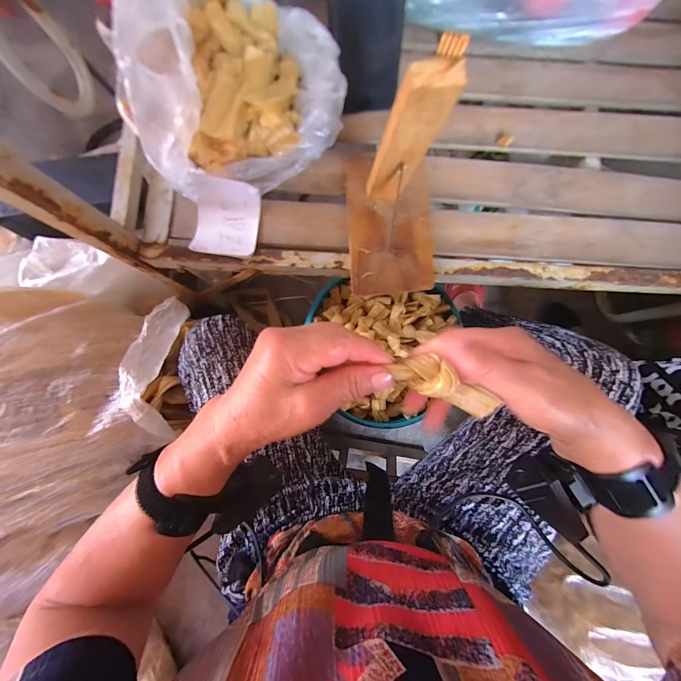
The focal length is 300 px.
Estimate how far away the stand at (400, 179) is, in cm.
29.1
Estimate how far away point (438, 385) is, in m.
0.195
